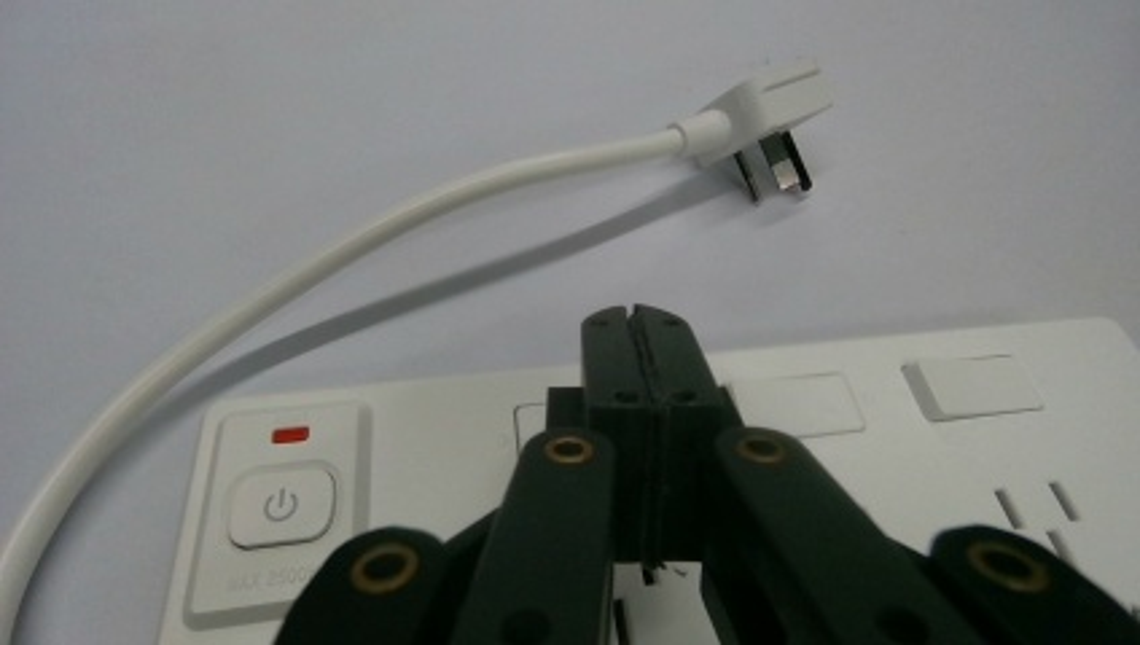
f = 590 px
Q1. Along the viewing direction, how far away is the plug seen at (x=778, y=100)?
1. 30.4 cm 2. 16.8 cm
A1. 2.

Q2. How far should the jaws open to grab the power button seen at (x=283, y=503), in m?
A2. 0.018 m

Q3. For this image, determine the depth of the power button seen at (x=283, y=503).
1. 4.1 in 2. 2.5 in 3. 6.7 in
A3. 1.

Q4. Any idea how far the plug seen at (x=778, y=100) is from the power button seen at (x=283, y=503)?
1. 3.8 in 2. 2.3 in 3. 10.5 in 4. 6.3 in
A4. 4.

